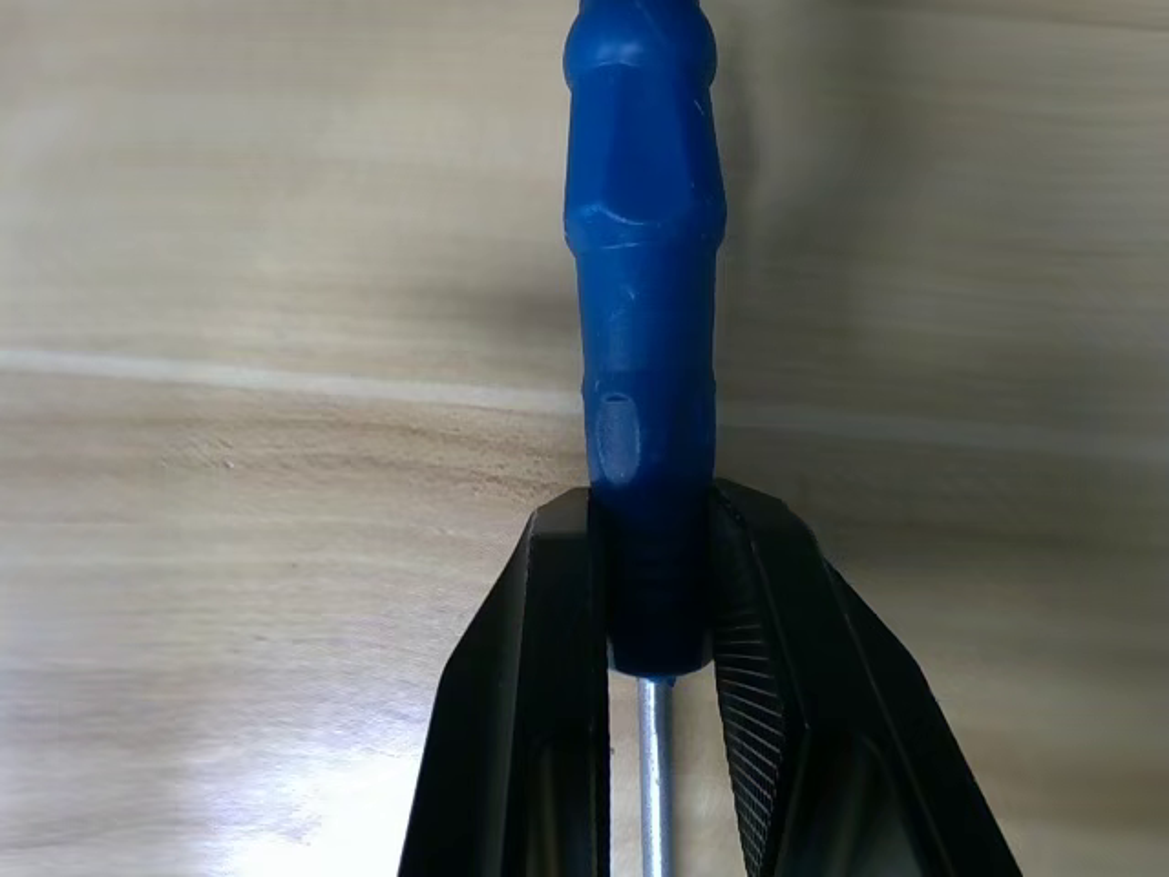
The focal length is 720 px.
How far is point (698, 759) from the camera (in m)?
0.112
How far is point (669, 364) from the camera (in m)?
0.088
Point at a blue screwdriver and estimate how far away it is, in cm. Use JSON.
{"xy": [645, 331], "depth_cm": 8.8}
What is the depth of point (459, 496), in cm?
12.5
